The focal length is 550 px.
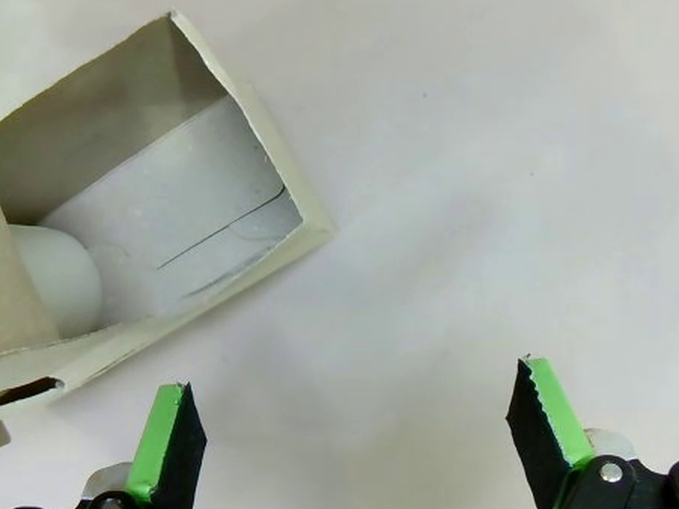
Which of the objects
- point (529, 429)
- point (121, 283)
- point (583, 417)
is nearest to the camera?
point (529, 429)

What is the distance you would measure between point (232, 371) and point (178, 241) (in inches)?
2.61

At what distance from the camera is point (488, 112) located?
239 millimetres

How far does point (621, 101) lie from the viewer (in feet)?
0.761

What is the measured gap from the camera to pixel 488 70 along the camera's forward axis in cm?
24.0

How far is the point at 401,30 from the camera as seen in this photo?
24.6 centimetres

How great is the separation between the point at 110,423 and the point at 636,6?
1.131ft

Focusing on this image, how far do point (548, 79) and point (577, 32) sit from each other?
0.104 feet

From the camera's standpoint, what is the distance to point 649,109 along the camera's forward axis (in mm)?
230

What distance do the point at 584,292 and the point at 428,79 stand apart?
12.1 centimetres

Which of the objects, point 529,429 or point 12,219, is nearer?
point 529,429

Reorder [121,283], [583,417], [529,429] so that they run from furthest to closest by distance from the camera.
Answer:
[121,283] > [583,417] > [529,429]

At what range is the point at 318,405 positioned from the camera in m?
0.240

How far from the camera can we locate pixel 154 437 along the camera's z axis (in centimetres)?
10.8

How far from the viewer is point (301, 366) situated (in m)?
0.242

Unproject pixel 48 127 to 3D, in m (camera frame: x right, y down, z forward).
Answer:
(-0.111, -0.049, 0.184)

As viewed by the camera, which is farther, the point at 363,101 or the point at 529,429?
the point at 363,101

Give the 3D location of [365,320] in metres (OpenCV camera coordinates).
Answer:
(0.011, 0.029, 0.240)

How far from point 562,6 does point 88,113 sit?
8.86 inches

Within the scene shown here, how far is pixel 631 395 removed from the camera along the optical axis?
223mm

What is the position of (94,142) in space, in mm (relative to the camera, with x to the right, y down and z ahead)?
(-106, -49, 217)

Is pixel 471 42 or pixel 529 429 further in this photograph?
pixel 471 42

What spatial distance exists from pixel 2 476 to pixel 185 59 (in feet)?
0.839
